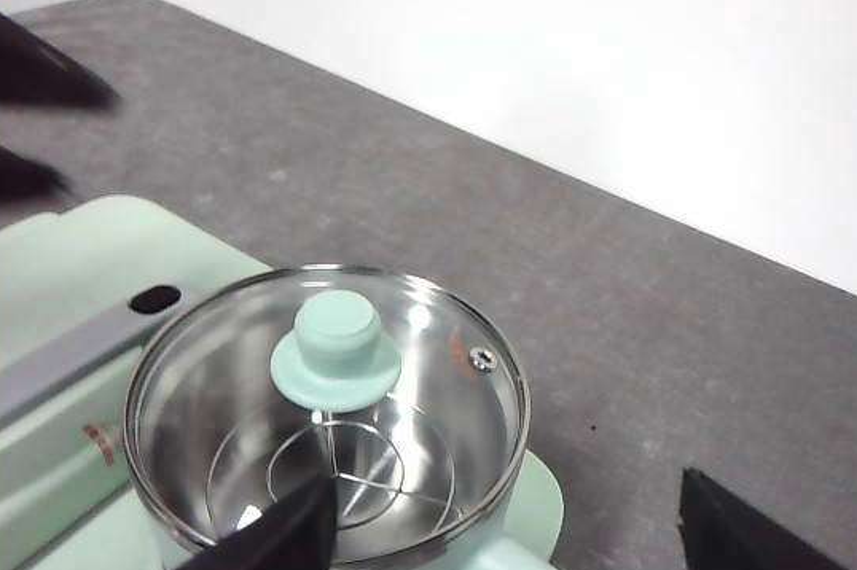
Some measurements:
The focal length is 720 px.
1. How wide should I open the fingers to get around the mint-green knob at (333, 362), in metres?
Just about 0.042 metres.
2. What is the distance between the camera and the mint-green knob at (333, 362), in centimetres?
26.1 centimetres from the camera.
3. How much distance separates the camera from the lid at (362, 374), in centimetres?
27.0 centimetres from the camera.
